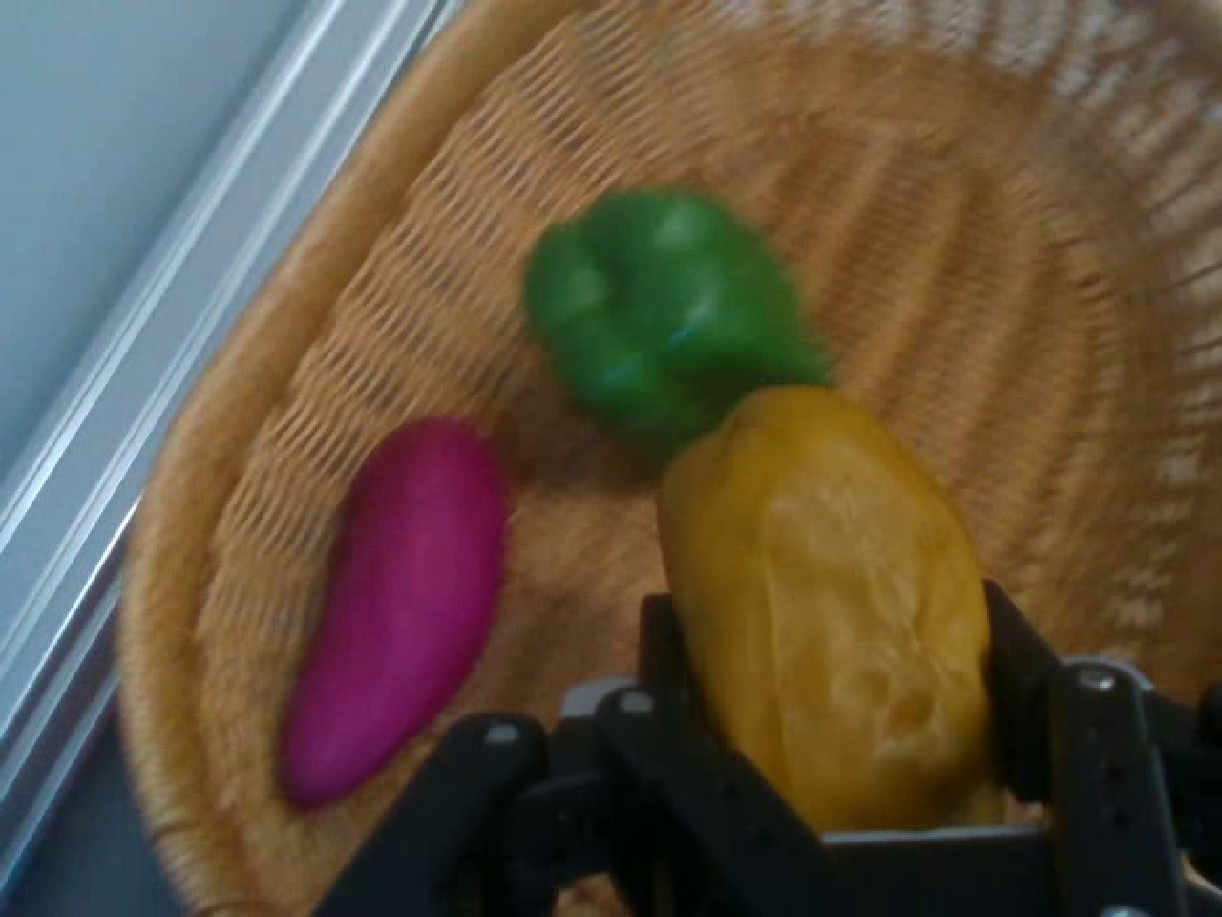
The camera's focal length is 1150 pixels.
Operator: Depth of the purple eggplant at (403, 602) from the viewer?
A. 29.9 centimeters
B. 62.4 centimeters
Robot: A.
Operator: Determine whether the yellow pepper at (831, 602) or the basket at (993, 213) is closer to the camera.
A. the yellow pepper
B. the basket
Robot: A.
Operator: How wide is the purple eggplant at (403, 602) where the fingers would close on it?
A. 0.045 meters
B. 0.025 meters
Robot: A.
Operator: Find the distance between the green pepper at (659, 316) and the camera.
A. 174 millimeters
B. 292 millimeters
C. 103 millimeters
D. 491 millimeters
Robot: B.
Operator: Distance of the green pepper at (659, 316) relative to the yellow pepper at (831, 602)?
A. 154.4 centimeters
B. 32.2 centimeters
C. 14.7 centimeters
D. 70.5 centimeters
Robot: C.
